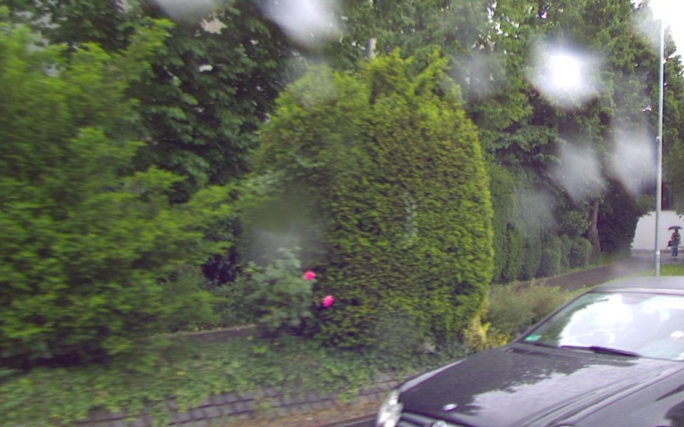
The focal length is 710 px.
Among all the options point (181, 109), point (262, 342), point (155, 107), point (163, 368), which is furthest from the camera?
point (181, 109)

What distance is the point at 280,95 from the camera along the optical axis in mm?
8519

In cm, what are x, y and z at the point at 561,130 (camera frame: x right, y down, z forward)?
(875, -324, 2774)

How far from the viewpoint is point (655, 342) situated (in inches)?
171

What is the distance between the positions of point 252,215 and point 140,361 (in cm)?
252

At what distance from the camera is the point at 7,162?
20.2ft

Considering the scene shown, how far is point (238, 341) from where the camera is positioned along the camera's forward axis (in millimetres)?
7386

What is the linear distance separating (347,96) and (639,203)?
34.5 meters

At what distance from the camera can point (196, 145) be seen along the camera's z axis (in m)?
14.4

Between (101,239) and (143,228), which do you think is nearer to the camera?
(143,228)

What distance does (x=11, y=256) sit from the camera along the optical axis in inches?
232

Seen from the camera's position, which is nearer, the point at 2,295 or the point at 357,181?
the point at 2,295

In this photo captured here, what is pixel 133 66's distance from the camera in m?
6.31

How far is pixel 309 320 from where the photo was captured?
727 centimetres

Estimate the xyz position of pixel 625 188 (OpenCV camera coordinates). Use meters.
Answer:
(15.68, -1.45, 37.73)

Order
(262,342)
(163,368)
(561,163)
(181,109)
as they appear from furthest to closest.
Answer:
(561,163)
(181,109)
(262,342)
(163,368)

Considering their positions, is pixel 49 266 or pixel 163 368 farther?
pixel 163 368

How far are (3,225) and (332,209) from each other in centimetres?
285

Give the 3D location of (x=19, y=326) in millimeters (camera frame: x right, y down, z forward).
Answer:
(-2386, 835, 5824)

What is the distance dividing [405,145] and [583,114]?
68.7 ft

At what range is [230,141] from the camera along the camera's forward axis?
515 inches

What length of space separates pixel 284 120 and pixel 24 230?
9.95 feet

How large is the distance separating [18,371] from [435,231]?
4133mm
